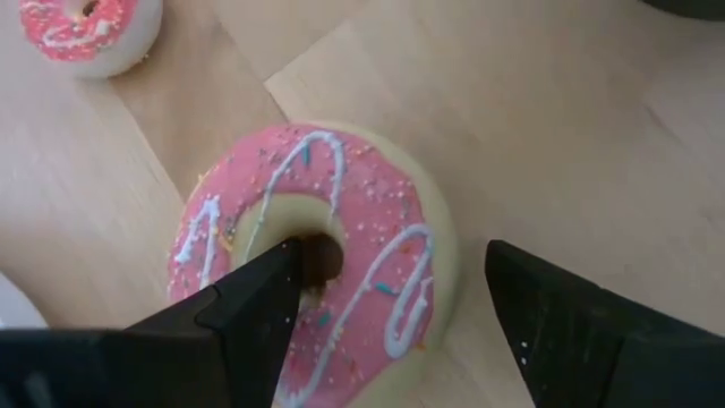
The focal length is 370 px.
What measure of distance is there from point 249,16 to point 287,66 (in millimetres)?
26

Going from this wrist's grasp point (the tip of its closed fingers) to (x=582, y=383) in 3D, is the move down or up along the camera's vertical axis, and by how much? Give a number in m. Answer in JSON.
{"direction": "down", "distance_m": 0.017}

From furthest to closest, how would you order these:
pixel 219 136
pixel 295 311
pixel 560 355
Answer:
pixel 219 136, pixel 295 311, pixel 560 355

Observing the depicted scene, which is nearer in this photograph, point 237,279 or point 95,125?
point 237,279

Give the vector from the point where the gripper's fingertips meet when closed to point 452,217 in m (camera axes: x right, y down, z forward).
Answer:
(0.018, -0.014, 0.009)

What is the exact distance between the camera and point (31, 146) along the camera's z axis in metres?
0.144

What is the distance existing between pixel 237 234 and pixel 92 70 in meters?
0.091

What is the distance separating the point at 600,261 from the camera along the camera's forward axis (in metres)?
0.110

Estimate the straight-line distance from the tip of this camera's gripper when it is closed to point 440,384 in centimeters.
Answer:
4.0

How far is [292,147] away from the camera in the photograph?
0.097 metres

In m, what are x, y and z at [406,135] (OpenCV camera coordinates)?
(0.015, -0.023, 0.123)

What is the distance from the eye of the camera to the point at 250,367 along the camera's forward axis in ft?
0.254

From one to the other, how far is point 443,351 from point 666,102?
0.340 feet

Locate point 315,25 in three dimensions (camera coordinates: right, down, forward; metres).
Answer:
(-0.017, -0.065, 0.132)

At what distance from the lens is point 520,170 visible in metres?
0.116

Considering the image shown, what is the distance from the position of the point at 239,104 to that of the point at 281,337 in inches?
3.35

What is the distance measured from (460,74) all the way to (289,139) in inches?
2.50

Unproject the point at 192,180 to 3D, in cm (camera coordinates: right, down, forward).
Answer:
(-6.2, -0.8, 13.2)

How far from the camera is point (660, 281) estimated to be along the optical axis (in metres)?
0.107

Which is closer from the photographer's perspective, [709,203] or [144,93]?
[709,203]

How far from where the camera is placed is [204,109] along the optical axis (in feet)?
0.442

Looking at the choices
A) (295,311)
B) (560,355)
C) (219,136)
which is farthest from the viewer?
(219,136)

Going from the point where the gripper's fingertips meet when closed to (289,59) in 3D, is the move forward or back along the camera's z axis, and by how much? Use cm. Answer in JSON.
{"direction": "forward", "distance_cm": 2.3}

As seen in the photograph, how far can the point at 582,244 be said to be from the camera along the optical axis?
112mm

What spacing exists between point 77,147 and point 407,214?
0.133 meters

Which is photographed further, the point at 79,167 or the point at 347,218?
the point at 79,167

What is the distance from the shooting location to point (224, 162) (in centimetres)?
10.1
